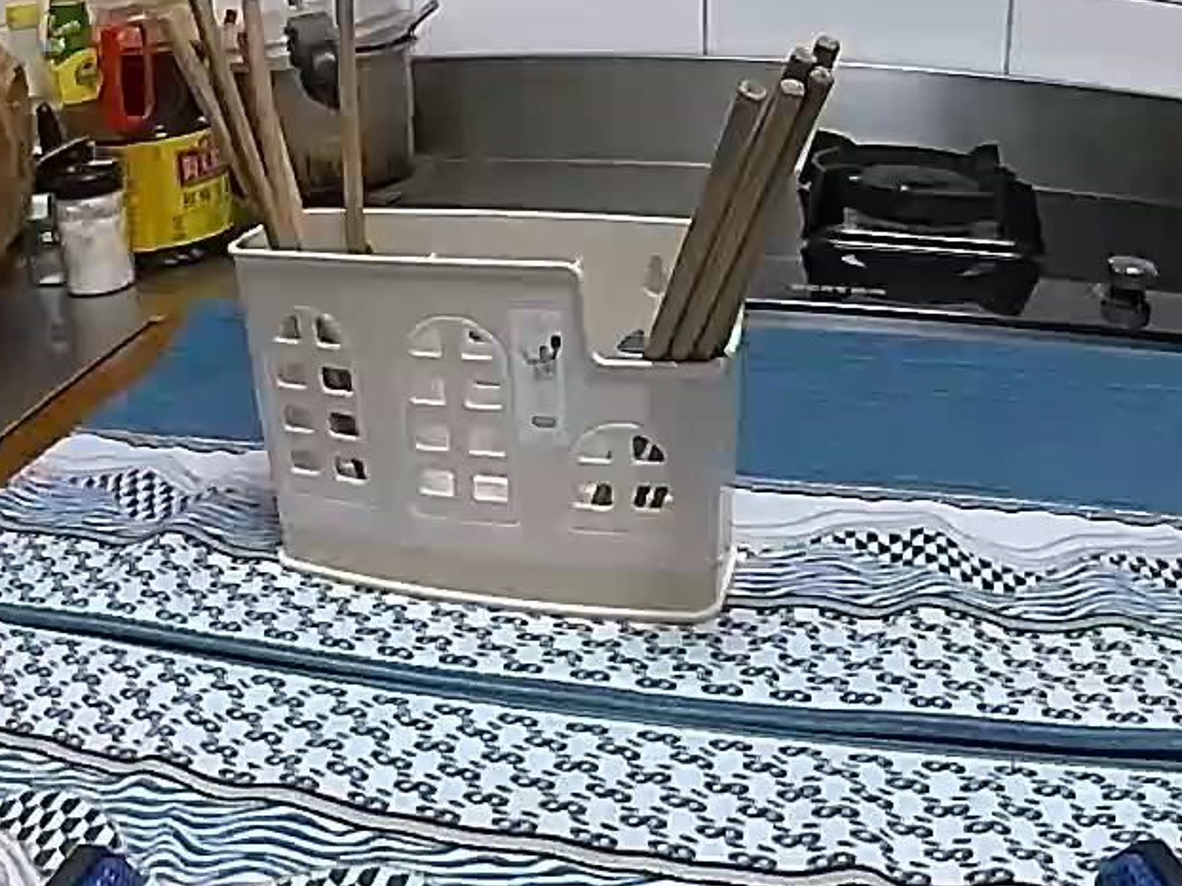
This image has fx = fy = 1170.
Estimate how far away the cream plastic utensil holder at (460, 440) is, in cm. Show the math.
Physical size ≈ 15.6 cm
Opposite edges: (475, 599), (488, 211)
Apparent size = √((488 - 475)² + (599 - 211)²) = 388 px
Distance = focal length · physical size / apparent size = 1170 · 15.6 / 388 = 47.0 cm
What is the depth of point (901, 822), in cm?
36.4
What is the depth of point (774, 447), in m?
0.58
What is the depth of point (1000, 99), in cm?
113.8
